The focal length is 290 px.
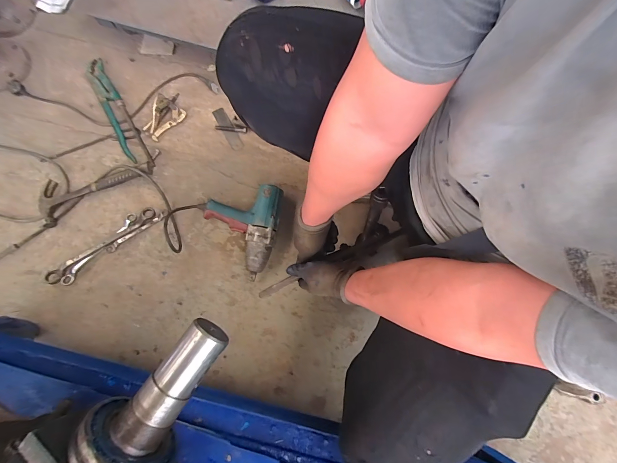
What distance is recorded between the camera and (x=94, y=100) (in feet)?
2.869

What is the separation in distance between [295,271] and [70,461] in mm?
388

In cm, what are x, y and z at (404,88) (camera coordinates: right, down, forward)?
(8.2, -12.2, 24.5)

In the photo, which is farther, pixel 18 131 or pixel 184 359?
pixel 18 131

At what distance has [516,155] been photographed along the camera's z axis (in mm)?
231

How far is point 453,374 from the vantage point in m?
0.371

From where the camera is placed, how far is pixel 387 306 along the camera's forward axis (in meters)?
0.396

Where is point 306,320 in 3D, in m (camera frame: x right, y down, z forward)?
(-0.005, 0.234, 0.758)

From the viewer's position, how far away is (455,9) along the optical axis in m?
0.189

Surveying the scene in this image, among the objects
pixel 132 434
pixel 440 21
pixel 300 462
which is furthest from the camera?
pixel 300 462

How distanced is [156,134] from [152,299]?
1.561ft

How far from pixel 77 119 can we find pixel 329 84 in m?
0.891

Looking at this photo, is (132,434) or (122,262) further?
(122,262)

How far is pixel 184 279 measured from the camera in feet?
2.549

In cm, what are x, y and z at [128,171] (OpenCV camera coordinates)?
(-50.0, -16.4, 79.6)

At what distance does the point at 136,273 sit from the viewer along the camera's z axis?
77.9 centimetres

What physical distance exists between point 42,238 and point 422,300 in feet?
3.238

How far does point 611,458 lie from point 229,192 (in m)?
1.161

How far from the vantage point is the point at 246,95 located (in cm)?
38.5

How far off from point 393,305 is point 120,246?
75.2 cm

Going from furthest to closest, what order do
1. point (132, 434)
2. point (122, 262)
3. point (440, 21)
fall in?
1. point (122, 262)
2. point (132, 434)
3. point (440, 21)

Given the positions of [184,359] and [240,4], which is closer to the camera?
[184,359]

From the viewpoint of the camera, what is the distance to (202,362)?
0.288 metres
